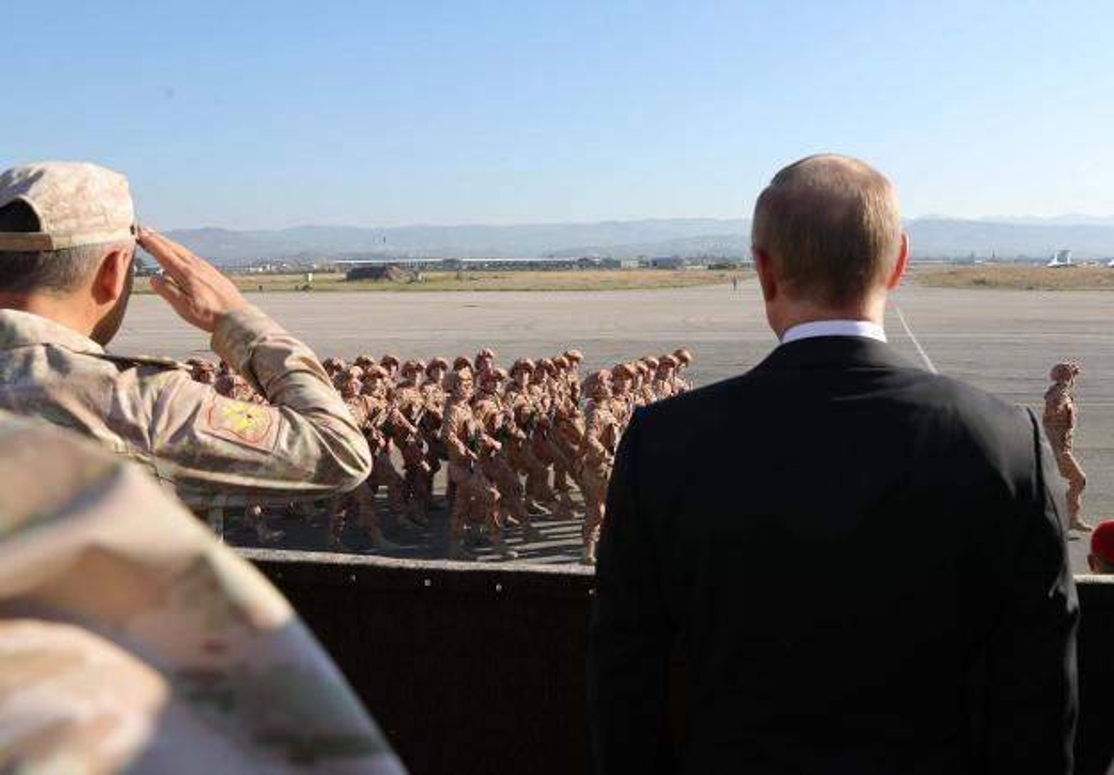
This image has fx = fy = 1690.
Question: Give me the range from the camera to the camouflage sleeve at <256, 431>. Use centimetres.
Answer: 186 centimeters

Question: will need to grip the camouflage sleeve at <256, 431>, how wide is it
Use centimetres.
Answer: 21 centimeters

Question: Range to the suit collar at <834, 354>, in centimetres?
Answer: 187 centimeters

